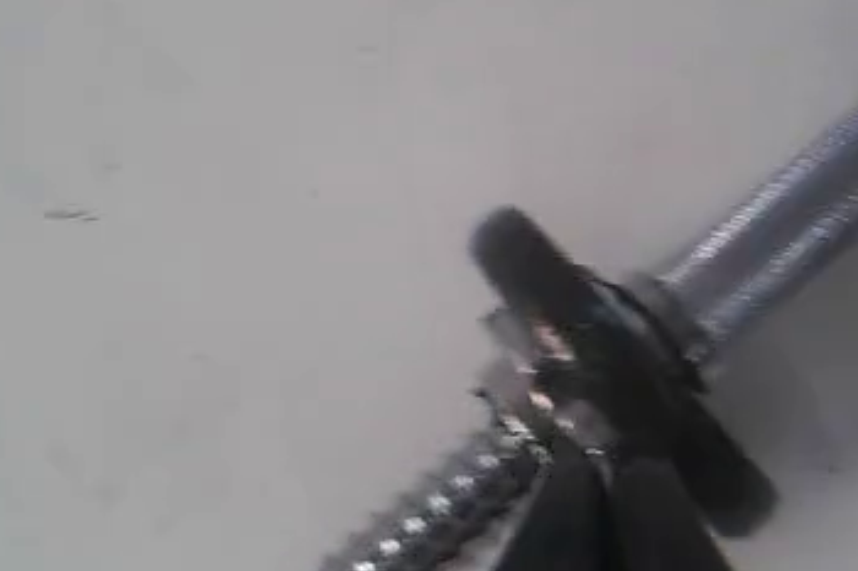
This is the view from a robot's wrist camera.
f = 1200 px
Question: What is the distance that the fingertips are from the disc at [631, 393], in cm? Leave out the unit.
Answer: 10.4

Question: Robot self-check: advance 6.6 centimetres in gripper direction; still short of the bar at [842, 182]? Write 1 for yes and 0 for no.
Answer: 1

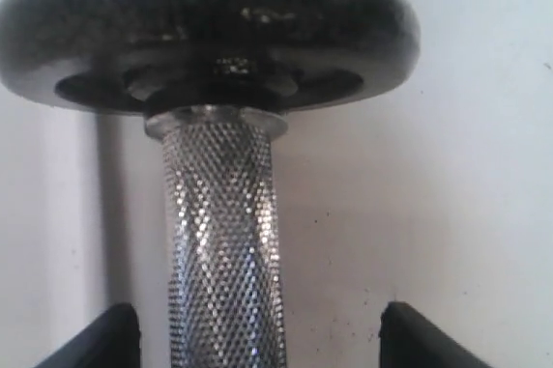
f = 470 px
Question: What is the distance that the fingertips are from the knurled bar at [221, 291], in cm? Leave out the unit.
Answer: 2.9

